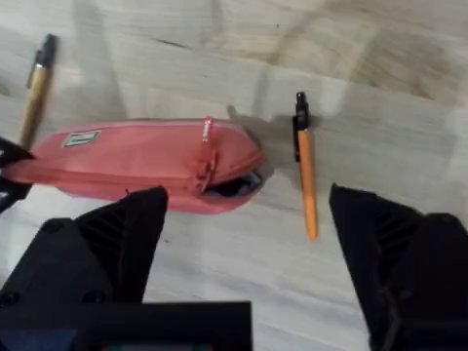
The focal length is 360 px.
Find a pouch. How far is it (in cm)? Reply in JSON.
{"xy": [134, 160], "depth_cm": 29.5}
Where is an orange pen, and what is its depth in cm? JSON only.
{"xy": [305, 167], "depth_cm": 33.1}
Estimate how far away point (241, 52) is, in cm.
32.0
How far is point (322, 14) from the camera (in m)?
0.30
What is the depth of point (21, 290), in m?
0.11
